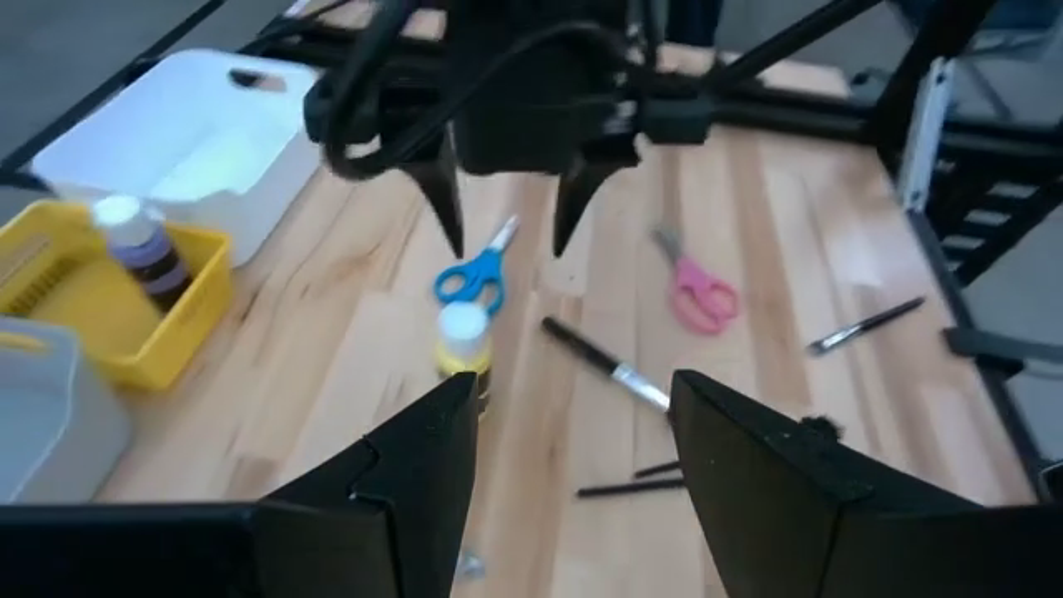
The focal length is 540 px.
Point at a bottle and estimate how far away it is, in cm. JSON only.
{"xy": [138, 240], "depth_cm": 33.5}
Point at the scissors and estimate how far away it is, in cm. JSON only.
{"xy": [477, 273], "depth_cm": 44.7}
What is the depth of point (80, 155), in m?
0.410
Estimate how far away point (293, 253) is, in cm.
45.2
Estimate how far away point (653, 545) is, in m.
0.323
